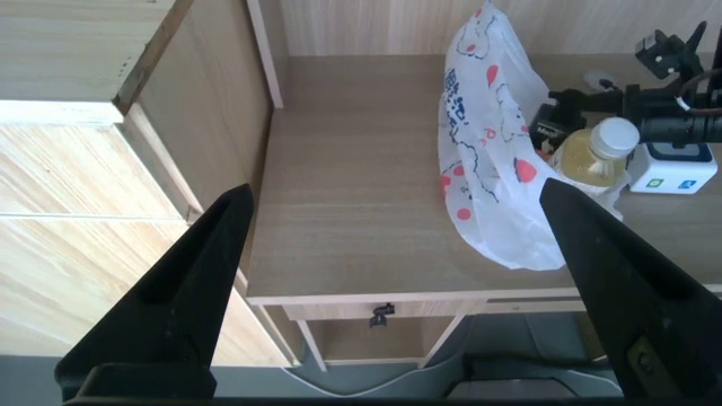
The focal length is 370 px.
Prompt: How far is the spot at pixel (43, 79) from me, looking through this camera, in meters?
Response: Approximately 0.271 m

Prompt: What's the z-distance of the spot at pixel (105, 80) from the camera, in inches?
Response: Approximately 10.7 in

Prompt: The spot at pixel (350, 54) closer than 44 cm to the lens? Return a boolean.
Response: False

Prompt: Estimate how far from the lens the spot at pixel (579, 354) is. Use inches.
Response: Approximately 42.5 in

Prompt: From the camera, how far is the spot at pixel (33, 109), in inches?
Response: Approximately 10.5 in

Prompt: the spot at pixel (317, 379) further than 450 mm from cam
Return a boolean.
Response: True

